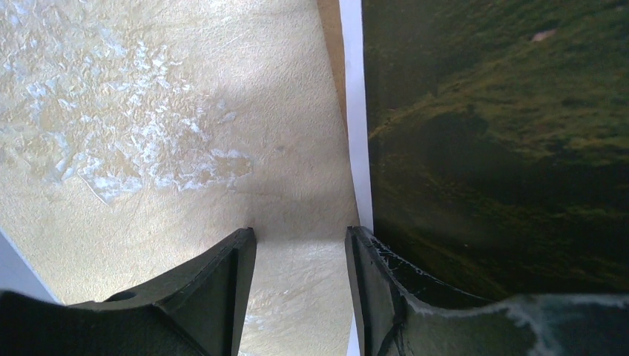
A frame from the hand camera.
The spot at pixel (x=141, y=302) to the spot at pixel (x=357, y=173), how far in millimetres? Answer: around 97 mm
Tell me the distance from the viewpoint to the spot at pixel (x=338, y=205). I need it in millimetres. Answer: around 146 mm
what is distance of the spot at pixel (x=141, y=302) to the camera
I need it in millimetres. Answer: around 65 mm
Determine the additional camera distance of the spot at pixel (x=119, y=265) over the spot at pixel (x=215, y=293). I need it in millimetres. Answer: around 64 mm
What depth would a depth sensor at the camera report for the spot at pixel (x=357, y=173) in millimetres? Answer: around 141 mm
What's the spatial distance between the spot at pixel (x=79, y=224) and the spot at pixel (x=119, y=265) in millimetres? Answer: around 26 mm
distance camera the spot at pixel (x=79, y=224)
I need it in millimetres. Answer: around 146 mm
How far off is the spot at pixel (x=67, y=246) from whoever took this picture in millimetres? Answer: around 150 mm
